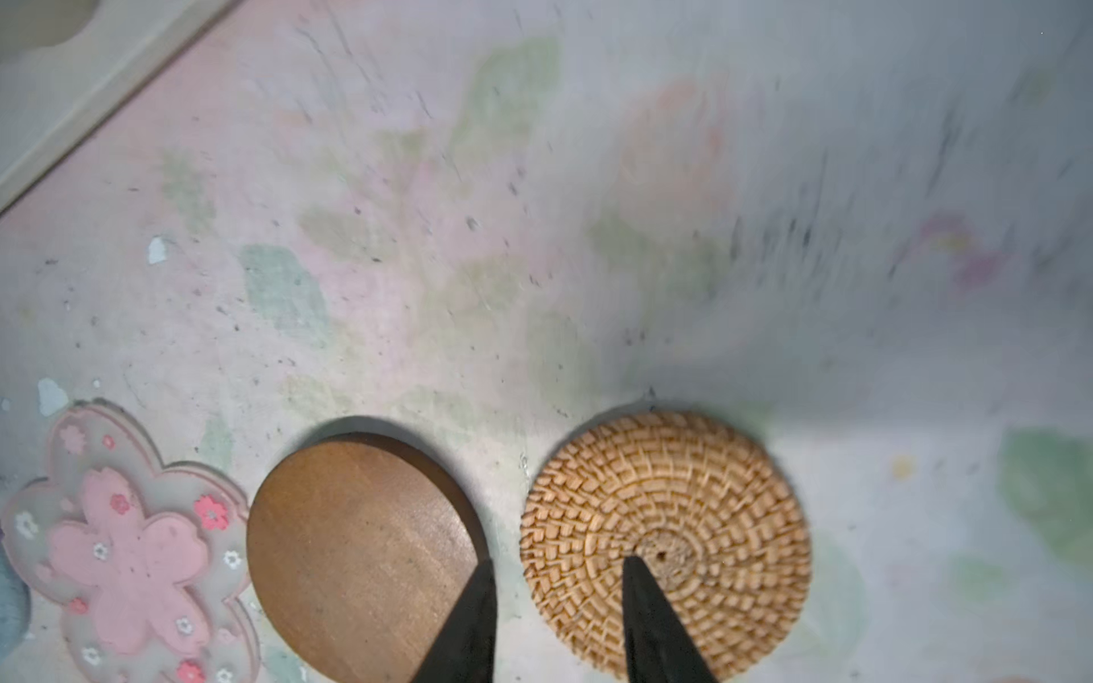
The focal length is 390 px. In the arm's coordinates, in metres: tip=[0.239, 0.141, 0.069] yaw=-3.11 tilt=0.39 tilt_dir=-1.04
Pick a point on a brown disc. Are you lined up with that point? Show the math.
Brown disc: pixel (662, 487)
Going straight down, the gripper lands at: (578, 481)
Gap right in the image: about 0.030 m
Gap up in the image: about 0.001 m
Image right, in the arm's axes = (cos(yaw), sin(yaw)) = (cos(-3.11), sin(-3.11)) = (-1.000, -0.032)
Image up, in the arm's axes = (-sin(yaw), cos(yaw)) = (0.032, -1.000)
Move = gap right * image right + gap up * image up = 0.030 * (-1.000, -0.032) + 0.001 * (0.032, -1.000) = (-0.030, -0.002) m
Target = tip + move = (0.239, 0.141) + (-0.030, -0.002) = (0.209, 0.139) m
Length of the move = sqrt((-0.030)^2 + (-0.002)^2) = 0.030 m
Lined up (within 0.02 m)? 0.030 >= 0.02, so no
